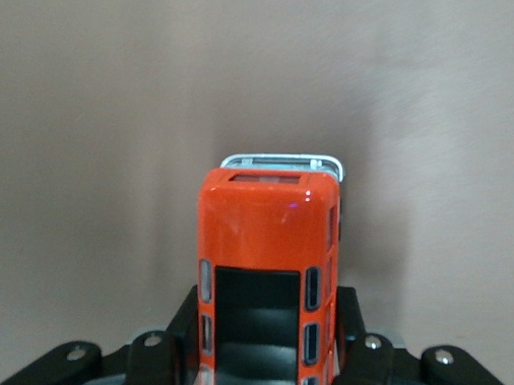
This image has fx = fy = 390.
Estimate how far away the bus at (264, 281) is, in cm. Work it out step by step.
Actual size ≈ 4.4 cm
Opposite edges: (199, 281), (336, 281)
Size in pixels = 336 - 199 = 137 px
Distance = focal length * actual size / size in pixels = 390 * 4.4 / 137 = 12.5 cm
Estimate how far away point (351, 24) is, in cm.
17.3
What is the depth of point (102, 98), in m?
0.18
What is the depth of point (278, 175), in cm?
12.5
